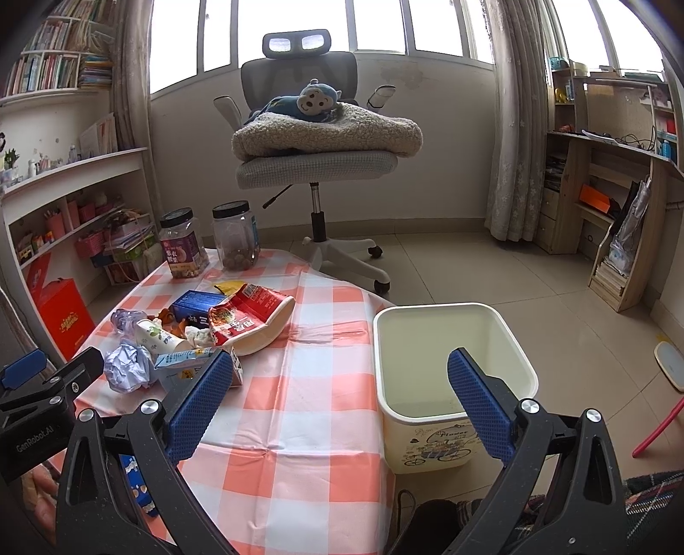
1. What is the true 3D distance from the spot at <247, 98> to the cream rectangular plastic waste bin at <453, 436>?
approx. 1241 millimetres
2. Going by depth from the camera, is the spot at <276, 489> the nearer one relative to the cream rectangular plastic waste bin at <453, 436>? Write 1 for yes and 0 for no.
1
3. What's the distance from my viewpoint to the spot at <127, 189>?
approx. 1167 millimetres
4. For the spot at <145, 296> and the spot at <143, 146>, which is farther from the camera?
the spot at <143, 146>
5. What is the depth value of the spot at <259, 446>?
approx. 235 millimetres
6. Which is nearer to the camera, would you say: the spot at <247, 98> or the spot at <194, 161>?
the spot at <247, 98>
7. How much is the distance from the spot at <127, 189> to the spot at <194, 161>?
approx. 505 millimetres
